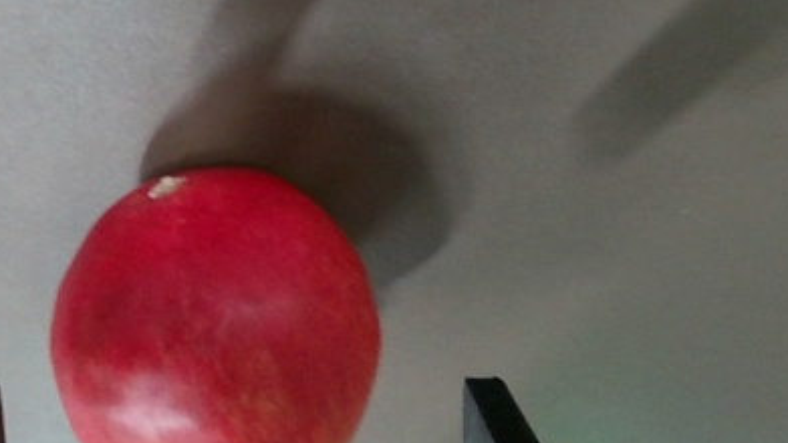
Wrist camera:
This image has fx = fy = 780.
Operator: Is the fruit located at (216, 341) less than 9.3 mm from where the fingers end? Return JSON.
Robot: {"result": false}
